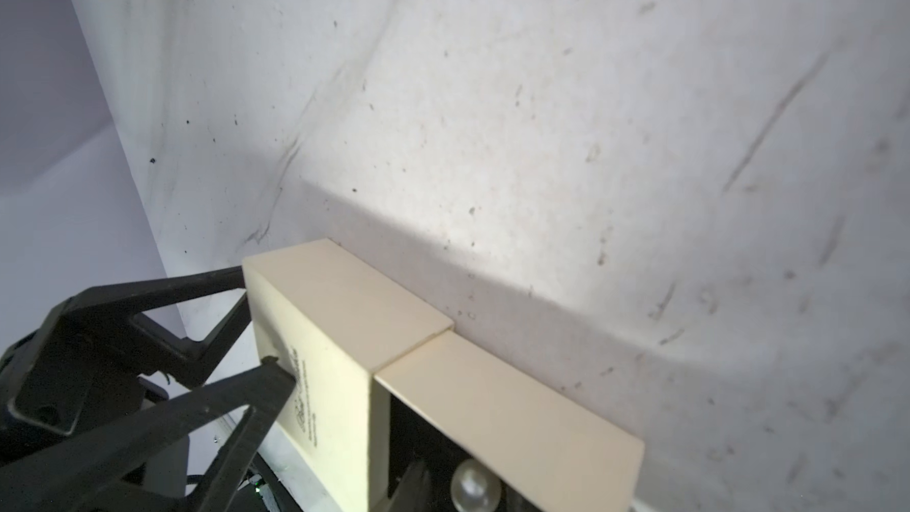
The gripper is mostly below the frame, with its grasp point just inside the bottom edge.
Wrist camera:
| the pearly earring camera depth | 8.7 cm |
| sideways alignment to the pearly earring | 0.2 cm to the right |
